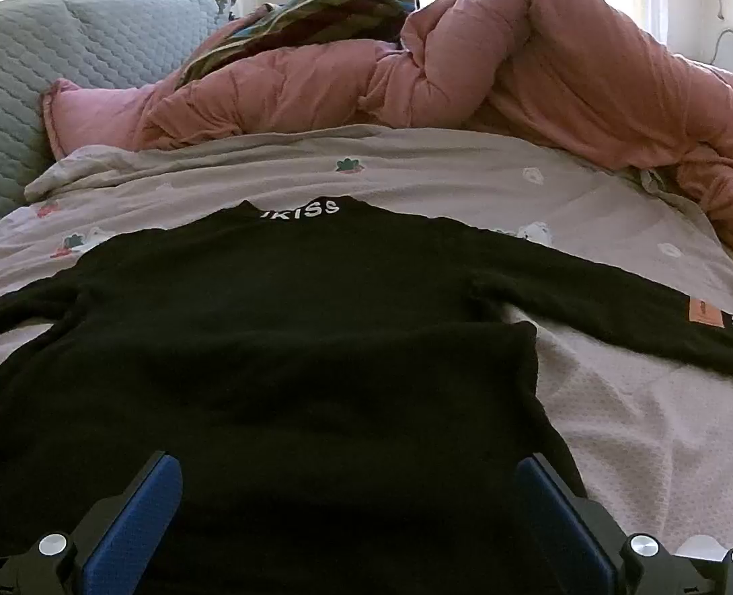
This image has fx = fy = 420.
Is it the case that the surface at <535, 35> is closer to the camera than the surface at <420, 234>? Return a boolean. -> False
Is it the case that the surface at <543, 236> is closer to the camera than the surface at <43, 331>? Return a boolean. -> False
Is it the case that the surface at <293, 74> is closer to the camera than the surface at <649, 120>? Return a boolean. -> False
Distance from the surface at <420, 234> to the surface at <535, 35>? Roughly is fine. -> 19 inches
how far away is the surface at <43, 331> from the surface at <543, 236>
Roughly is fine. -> 22 inches
